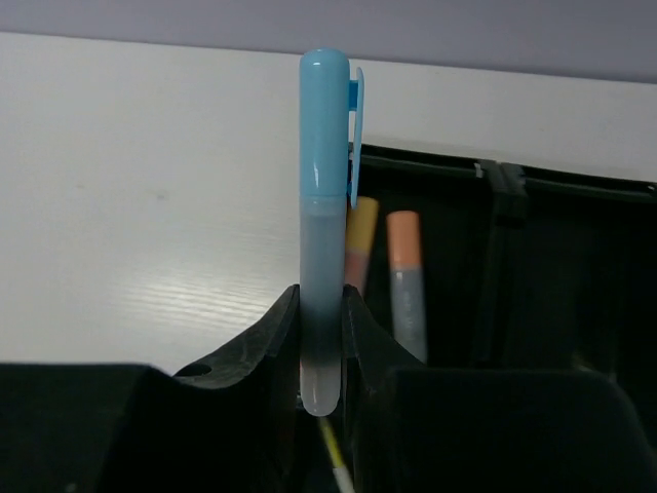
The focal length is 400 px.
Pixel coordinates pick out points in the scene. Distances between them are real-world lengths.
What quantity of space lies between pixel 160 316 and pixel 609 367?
1.169ft

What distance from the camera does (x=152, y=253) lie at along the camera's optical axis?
0.349 metres

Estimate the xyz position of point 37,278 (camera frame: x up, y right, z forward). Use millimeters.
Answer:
(-31, -268, 357)

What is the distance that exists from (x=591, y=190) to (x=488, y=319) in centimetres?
12.5

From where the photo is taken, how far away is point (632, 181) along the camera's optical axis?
280mm

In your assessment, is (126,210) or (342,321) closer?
(342,321)

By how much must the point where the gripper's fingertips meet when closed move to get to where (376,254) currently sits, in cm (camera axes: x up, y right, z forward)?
(1.1, 3.7, 17.7)

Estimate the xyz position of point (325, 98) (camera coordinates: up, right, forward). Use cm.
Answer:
(4.1, -0.3, 11.4)

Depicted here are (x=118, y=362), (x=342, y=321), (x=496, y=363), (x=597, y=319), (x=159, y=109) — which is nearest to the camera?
(x=342, y=321)

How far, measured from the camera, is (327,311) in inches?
5.11

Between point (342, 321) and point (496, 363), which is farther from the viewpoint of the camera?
point (496, 363)

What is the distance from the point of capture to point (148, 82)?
1.220 ft

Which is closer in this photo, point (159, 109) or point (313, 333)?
point (313, 333)

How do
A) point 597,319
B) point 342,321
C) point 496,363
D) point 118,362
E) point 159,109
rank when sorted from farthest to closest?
point 159,109 > point 118,362 > point 597,319 > point 496,363 > point 342,321

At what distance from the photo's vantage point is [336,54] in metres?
0.113

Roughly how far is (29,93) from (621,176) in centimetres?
53.4

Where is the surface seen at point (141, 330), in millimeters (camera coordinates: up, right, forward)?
(-73, -167, 340)

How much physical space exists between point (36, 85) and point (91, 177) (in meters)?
0.114

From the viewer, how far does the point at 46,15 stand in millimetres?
370

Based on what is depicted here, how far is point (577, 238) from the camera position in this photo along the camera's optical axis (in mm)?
312

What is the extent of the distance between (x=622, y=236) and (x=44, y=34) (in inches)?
21.79

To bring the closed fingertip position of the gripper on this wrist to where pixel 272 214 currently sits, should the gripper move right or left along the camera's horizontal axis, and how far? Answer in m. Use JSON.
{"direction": "left", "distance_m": 0.049}

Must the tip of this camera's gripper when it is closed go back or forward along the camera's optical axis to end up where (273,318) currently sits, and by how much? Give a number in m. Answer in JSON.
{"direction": "back", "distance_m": 0.041}

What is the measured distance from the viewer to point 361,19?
30.8cm

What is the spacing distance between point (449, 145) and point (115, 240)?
30.0 centimetres

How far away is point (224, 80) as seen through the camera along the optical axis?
36.4 centimetres

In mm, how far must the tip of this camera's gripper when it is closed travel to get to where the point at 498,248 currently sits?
139
